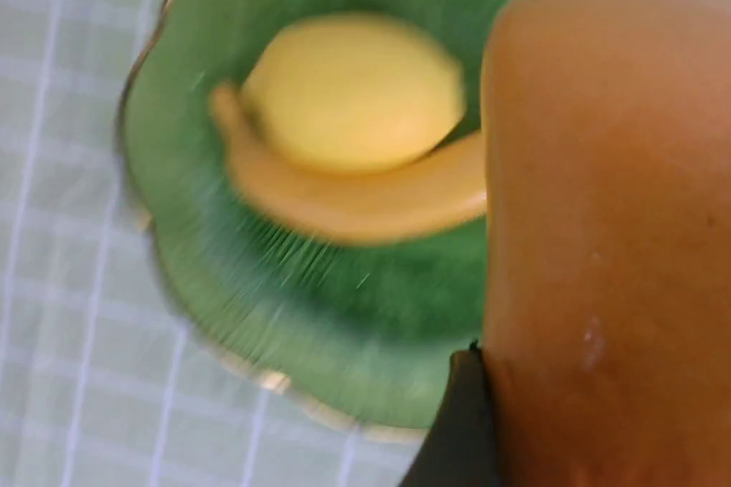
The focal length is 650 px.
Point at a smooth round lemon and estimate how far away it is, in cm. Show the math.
Pixel: (355, 87)
Opposite edges: (345, 13), (360, 172)
Apparent size = sqrt((360 - 345)^2 + (172 - 13)^2) = 160 px
Real size ≈ 6.4 cm
Depth = focal length * real size / apparent size = 650 * 6.4 / 160 = 26.0 cm
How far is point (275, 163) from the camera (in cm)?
27.1
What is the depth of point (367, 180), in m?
0.261
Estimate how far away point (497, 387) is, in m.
0.101
